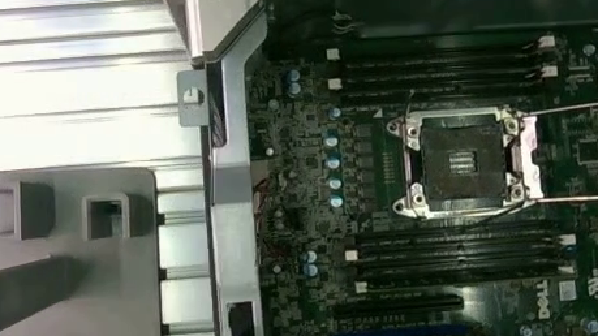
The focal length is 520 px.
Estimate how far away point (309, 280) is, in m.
0.36
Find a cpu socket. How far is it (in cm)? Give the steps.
Pixel: (460, 169)
Endpoints: (404, 166), (517, 158)
Span in the image = sqrt((517 - 404)^2 + (166 - 158)^2) = 113 px
Real span ≈ 8.0 cm
Distance = focal length * real span / span in the image = 520 * 8.0 / 113 = 36.8 cm
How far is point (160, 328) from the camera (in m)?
0.37
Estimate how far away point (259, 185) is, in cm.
33.7
